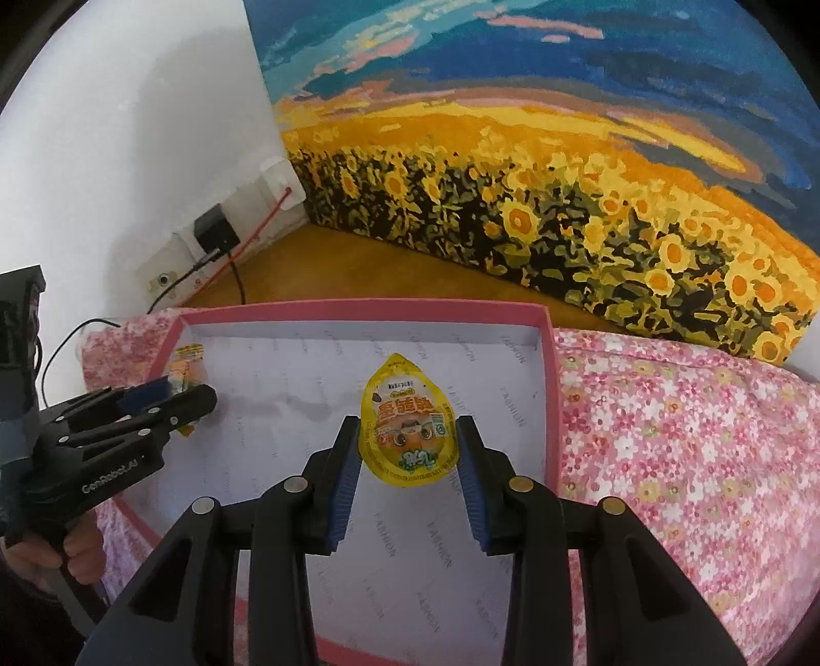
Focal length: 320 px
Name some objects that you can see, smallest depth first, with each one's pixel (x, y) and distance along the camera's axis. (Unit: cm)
1. black power adapter: [212, 230]; 25.4 cm
2. white wall socket: [248, 205]; 31.6 cm

